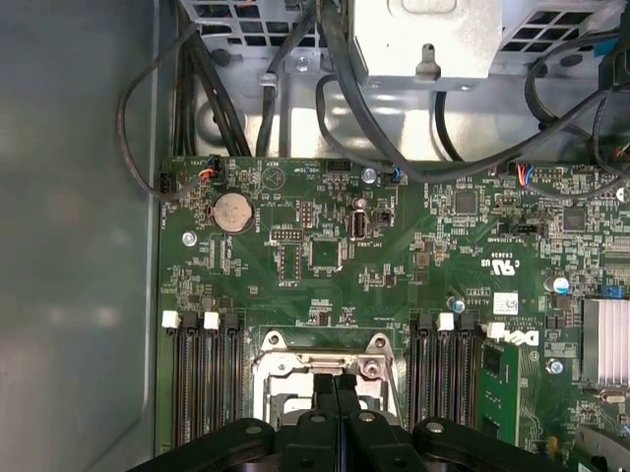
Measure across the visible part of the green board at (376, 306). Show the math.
Physical span: about 22.4 cm
Endpoints: (159, 304), (580, 308)
Span in pixels = sqrt((580 - 159)^2 + (308 - 304)^2) = 421 px
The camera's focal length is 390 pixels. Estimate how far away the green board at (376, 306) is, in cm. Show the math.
Distance = focal length * physical span / span in pixels = 390 * 22.4 / 421 = 20.8 cm
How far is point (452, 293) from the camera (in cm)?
20.6
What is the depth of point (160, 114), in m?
0.208
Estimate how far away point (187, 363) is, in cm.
20.4
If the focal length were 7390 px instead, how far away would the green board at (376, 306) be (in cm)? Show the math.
Distance = focal length * physical span / span in pixels = 7390 * 22.4 / 421 = 393.2 cm
